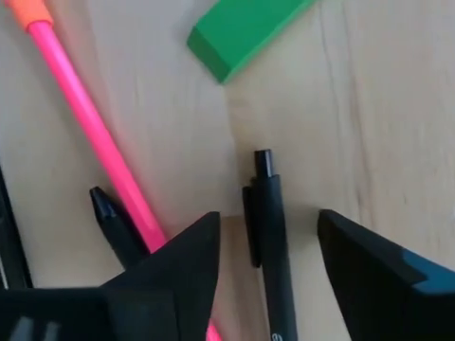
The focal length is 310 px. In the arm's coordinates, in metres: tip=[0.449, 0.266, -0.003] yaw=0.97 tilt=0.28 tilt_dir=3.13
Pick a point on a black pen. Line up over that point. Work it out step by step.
Black pen: pixel (270, 248)
Spot straight below the gripper: (276, 223)
Gap right in the image ≈ -0.001 m
Gap up in the image ≈ -0.006 m
Image right, in the arm's axes = (cos(yaw), sin(yaw)) = (cos(0.97), sin(0.97)) = (0.565, 0.825)
Image up, in the arm's axes = (-sin(yaw), cos(yaw)) = (-0.825, 0.565)
Move = gap right × image right + gap up × image up = -0.001 × (0.565, 0.825) + (-0.006) × (-0.825, 0.565) = (0.004, -0.004) m
Target = tip + move = (0.449, 0.266) + (0.004, -0.004) = (0.453, 0.262) m
Length of the move = √(0.004² + (-0.004)²) = 0.006 m
Lined up before the move (within 0.02 m)? 0.006 < 0.02, so yes
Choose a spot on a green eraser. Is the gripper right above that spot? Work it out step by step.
Green eraser: pixel (245, 27)
Spot straight below the gripper: (276, 223)
Gap right in the image ≈ -0.010 m
Gap up in the image ≈ 0.064 m
Image right, in the arm's axes = (cos(yaw), sin(yaw)) = (cos(0.97), sin(0.97)) = (0.565, 0.825)
Image up, in the arm's axes = (-sin(yaw), cos(yaw)) = (-0.825, 0.565)
Move = gap right × image right + gap up × image up = -0.010 × (0.565, 0.825) + 0.064 × (-0.825, 0.565) = (-0.058, 0.028) m
Target = tip + move = (0.449, 0.266) + (-0.058, 0.028) = (0.391, 0.294) m
Length of the move = √((-0.058)² + 0.028²) = 0.064 m
Lined up (within 0.02 m)? 0.064 ≥ 0.02, so no
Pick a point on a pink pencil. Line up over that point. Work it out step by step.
Pink pencil: pixel (88, 113)
Spot straight below the gripper: (276, 223)
Gap right in the image ≈ -0.063 m
Gap up in the image ≈ 0.038 m
Image right, in the arm's axes = (cos(yaw), sin(yaw)) = (cos(0.97), sin(0.97)) = (0.565, 0.825)
Image up, in the arm's axes = (-sin(yaw), cos(yaw)) = (-0.825, 0.565)
Move = gap right × image right + gap up × image up = -0.063 × (0.565, 0.825) + 0.038 × (-0.825, 0.565) = (-0.067, -0.031) m
Target = tip + move = (0.449, 0.266) + (-0.067, -0.031) = (0.382, 0.235) m
Length of the move = √((-0.067)² + (-0.031)²) = 0.074 m
Lined up before the move (within 0.02 m)? 0.074 ≥ 0.02, so no
